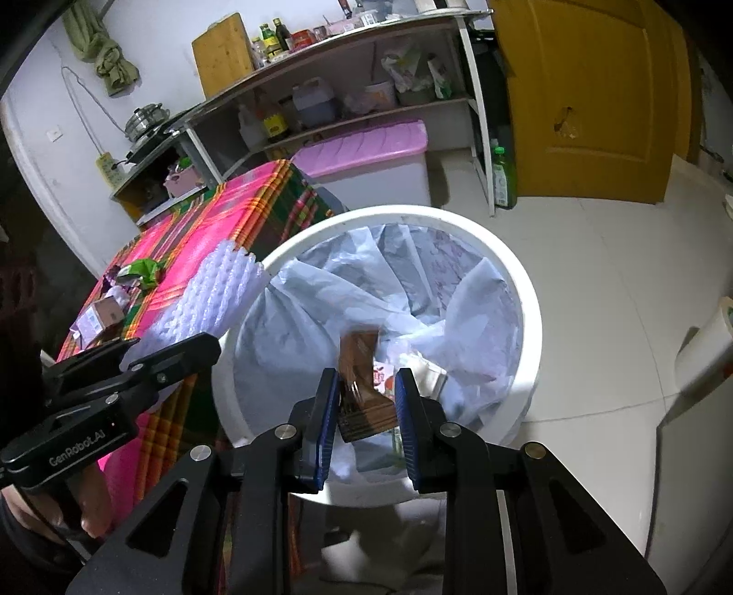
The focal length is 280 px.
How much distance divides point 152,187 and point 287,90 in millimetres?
864

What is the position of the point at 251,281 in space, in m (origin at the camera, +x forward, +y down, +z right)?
(0.158, -0.016, -0.067)

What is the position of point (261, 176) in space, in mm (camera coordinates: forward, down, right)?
(377, -200, -157)

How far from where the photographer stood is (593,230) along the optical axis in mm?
736

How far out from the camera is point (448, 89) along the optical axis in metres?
0.796

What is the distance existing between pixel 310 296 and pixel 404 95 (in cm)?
100.1

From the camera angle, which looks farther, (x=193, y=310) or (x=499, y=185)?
(x=499, y=185)

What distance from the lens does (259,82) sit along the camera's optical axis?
72.5 centimetres

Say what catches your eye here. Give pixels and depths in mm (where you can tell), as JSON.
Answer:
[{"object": "brown wrapper", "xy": [362, 394], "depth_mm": 122}, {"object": "paper roll", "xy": [706, 339]}]

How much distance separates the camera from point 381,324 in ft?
1.090

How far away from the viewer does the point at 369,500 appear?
4.64 inches

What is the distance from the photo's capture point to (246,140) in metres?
1.049

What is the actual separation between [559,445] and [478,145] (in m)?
1.146

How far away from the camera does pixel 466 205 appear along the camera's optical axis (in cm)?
100.7

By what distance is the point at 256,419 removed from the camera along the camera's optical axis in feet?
0.604

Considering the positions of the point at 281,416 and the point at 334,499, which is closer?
the point at 334,499

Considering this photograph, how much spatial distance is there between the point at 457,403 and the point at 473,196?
1.022 m

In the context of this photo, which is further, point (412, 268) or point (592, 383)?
point (592, 383)
